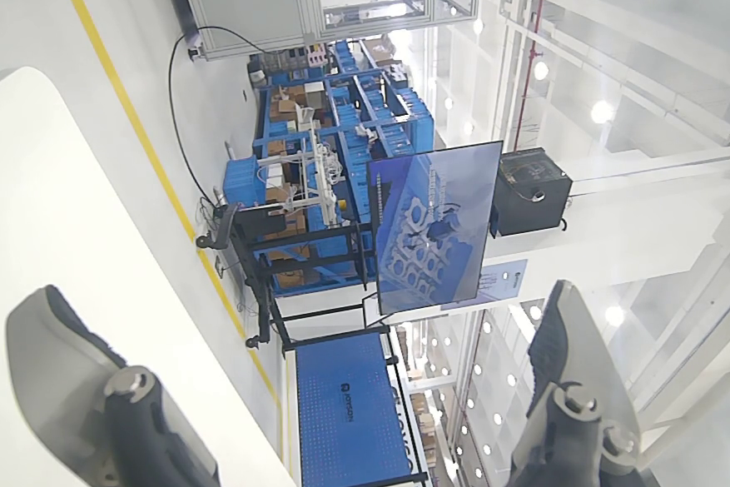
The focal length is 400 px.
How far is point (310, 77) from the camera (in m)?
5.050
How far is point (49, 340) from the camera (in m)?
0.088
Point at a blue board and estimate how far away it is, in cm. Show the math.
Position in the image: (347, 414)
Opposite edges: (328, 341), (357, 486)
Apparent size = sqrt((357 - 328)^2 + (486 - 341)^2) = 148 px
Actual size: about 144.9 cm
Depth = focal length * actual size / apparent size = 400 * 144.9 / 148 = 391.6 cm
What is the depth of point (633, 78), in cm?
409.2
